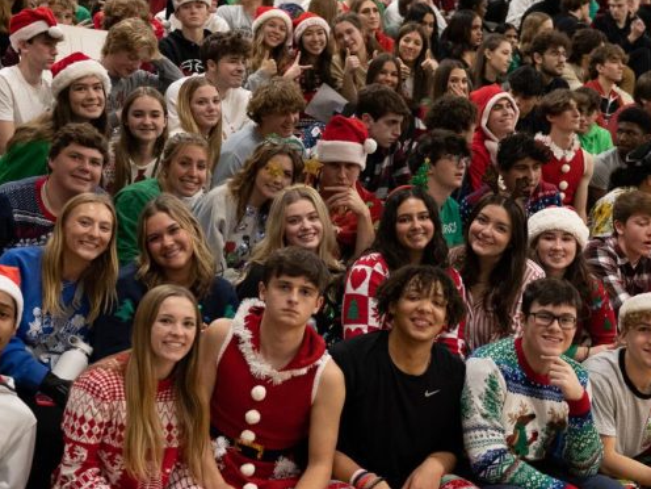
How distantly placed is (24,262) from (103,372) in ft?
1.85

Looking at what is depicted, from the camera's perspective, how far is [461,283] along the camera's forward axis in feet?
14.7

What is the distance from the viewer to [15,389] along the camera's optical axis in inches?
138

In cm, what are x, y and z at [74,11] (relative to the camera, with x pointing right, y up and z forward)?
(-126, 117, 688)

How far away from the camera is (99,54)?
6528 mm

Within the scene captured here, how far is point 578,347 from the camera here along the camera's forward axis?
4701 millimetres

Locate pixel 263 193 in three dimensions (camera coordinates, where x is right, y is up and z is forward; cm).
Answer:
(-22, 18, 484)

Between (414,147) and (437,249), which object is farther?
(414,147)

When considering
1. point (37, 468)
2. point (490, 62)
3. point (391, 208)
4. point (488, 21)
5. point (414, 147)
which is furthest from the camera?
point (488, 21)

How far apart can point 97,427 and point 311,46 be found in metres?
3.65

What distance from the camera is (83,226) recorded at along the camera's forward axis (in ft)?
12.6

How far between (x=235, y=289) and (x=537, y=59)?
4.13m

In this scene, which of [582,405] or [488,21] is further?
[488,21]

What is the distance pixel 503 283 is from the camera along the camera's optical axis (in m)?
4.52

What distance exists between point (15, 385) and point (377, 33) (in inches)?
201

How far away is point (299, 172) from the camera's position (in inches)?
194

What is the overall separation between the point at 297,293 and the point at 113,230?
62 cm

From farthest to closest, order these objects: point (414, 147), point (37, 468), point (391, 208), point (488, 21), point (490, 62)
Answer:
point (488, 21), point (490, 62), point (414, 147), point (391, 208), point (37, 468)

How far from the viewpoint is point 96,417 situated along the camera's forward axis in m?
3.42

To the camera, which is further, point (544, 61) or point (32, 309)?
point (544, 61)

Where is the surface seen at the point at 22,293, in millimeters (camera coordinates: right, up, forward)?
(-854, -140, 3838)

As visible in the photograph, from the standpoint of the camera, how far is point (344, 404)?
387 centimetres

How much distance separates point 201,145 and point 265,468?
1.45 metres
